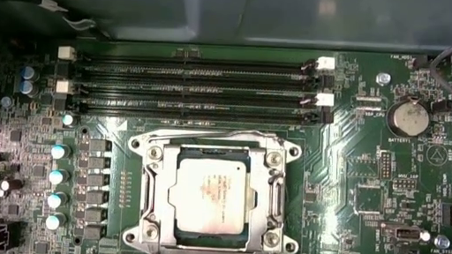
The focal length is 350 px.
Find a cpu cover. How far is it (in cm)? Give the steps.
Pixel: (155, 182)
Endpoints: (141, 192), (283, 198)
Size in the image = sqrt((283 - 141)^2 + (198 - 192)^2) = 142 px
Actual size ≈ 8.2 cm
Distance from the camera = focal length * actual size / size in the image = 350 * 8.2 / 142 = 20.2 cm
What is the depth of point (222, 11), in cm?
17.0
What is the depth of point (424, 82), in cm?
20.8
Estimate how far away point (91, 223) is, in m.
0.208
